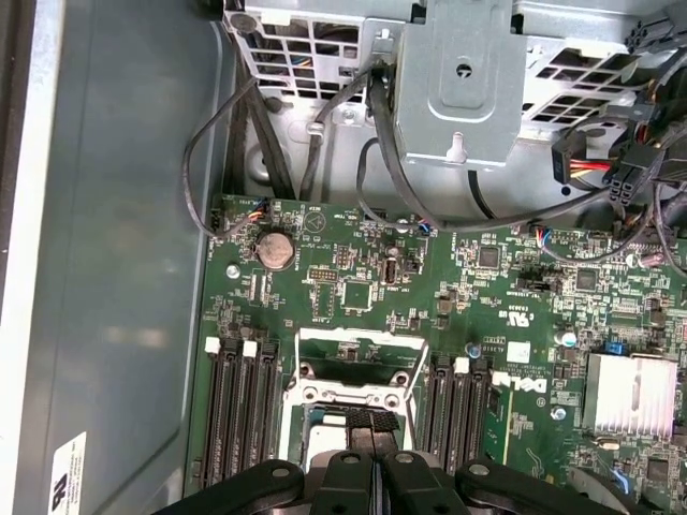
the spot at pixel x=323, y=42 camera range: 18.9 cm.
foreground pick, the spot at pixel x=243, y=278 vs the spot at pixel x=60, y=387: The spot at pixel x=60, y=387.
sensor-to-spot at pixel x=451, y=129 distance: 16.5 cm.
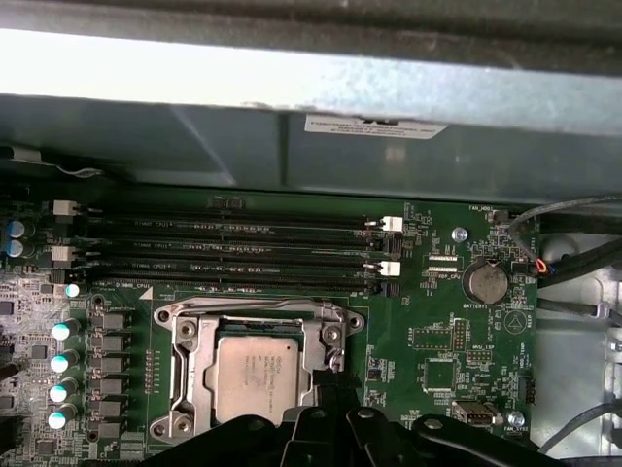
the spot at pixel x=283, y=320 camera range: 18.4 cm.
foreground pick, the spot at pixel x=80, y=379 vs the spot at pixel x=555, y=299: The spot at pixel x=80, y=379.
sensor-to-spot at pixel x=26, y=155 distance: 14.1 cm.
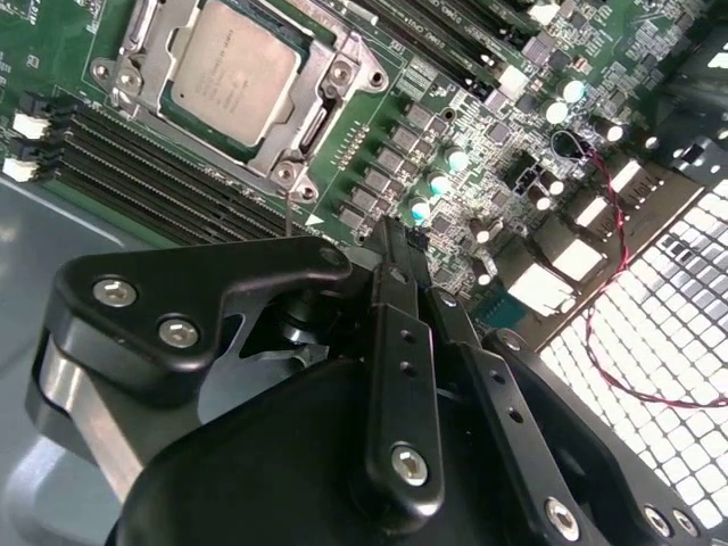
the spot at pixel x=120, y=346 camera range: 6.5 cm.
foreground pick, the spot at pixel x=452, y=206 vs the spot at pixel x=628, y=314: The spot at pixel x=628, y=314.
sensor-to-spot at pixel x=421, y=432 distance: 7.0 cm.
